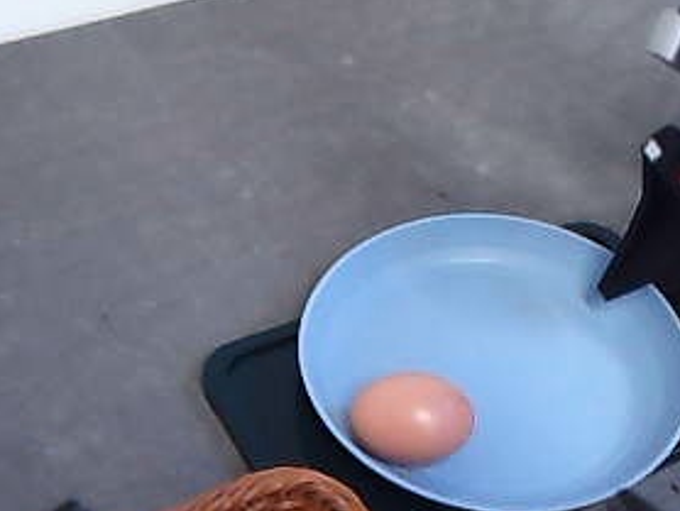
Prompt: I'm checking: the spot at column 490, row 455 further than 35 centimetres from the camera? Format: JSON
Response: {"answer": true}

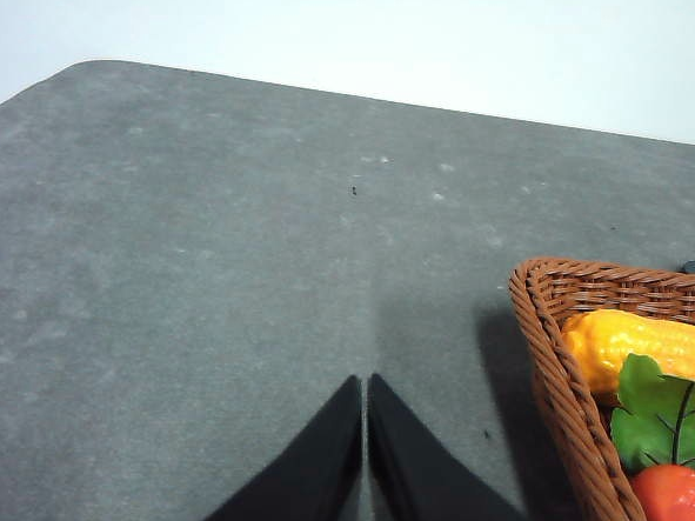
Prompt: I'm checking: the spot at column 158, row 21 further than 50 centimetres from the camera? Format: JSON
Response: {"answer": true}

